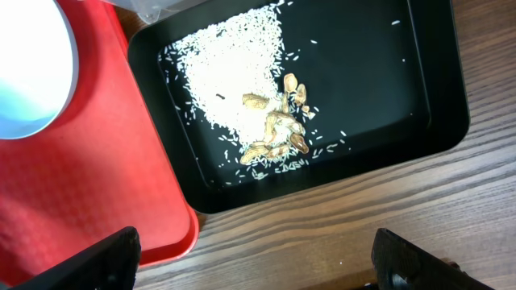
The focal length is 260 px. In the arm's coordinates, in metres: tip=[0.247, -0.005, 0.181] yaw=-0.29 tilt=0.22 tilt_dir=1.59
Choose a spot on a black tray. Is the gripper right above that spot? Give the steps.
Black tray: pixel (393, 100)
Spot straight below the gripper: (268, 139)
Offset right in the image ~ 0.122 m
Offset up in the image ~ 0.042 m
Image right, in the arm's axes = (cos(yaw), sin(yaw)) = (cos(-0.29), sin(-0.29)) = (0.958, -0.286)
Image up, in the arm's axes = (-sin(yaw), cos(yaw)) = (0.286, 0.958)
Move = offset right * image right + offset up * image up = 0.122 * (0.958, -0.286) + 0.042 * (0.286, 0.958) = (0.129, 0.005) m
Target = tip + move = (0.247, -0.005) + (0.129, 0.005) = (0.376, 0.000) m
Distance to move = sqrt(0.129**2 + 0.005**2) = 0.129 m
Lined up (within 0.02 m)? 0.129 >= 0.02, so no
